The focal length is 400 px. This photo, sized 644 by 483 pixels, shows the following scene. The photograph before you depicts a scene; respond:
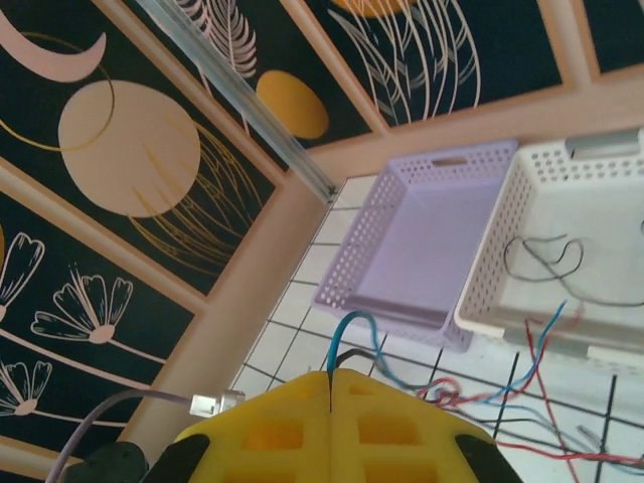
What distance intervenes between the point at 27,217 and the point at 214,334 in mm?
402

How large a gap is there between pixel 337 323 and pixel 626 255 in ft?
1.426

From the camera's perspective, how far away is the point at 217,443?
6.1 cm

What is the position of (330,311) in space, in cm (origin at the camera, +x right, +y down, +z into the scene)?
(1.4, 10.5, 63.4)

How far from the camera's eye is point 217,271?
2.813 ft

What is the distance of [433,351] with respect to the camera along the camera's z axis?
0.563 m

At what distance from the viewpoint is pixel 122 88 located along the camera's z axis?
0.722 m

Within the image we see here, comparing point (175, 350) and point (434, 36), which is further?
point (175, 350)

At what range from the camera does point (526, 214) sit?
589mm

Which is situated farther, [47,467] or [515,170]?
[47,467]

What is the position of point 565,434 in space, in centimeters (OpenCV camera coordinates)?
(25.5, 19.8, 41.3)

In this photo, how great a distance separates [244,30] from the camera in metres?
0.736

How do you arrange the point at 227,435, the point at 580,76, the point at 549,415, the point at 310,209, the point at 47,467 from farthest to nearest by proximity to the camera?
the point at 310,209 → the point at 47,467 → the point at 580,76 → the point at 549,415 → the point at 227,435

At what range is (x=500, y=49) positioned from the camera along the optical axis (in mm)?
556

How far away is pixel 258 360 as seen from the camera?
0.786m

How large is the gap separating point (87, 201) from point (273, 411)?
74.1 cm

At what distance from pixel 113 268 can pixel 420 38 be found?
64.6 centimetres

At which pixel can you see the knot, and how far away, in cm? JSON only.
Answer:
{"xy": [448, 390], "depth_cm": 51.7}

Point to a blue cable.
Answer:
(334, 347)
